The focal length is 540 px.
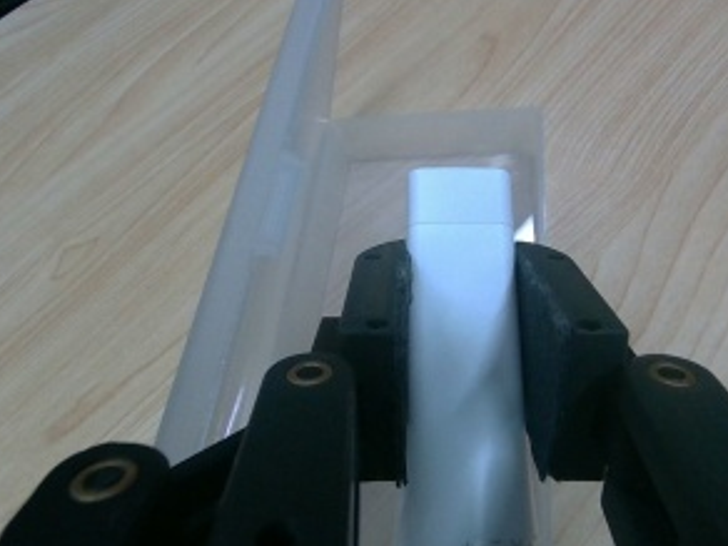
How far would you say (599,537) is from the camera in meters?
0.123

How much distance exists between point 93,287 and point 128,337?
2.9 centimetres

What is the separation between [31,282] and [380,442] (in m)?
0.182

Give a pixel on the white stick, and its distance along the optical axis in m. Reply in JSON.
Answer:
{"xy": [455, 297], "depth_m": 0.094}

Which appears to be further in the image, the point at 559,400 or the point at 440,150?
the point at 440,150

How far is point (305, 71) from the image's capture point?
100 mm

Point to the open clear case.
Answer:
(380, 160)

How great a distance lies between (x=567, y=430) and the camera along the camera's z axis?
0.248 feet

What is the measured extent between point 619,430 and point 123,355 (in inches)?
6.35

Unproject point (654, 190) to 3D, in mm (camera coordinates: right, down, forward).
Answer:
(92, -26, 164)

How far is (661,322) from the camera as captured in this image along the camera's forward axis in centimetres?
14.3

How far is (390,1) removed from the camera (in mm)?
243

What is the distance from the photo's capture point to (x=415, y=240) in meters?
0.099

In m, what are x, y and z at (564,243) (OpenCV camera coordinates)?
(0.062, -0.009, 0.163)

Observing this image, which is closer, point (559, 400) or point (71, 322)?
point (559, 400)

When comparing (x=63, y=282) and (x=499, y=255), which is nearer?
(x=499, y=255)

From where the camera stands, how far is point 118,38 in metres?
0.280

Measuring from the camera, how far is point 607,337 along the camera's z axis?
0.071 meters

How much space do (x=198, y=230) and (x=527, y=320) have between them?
145 millimetres
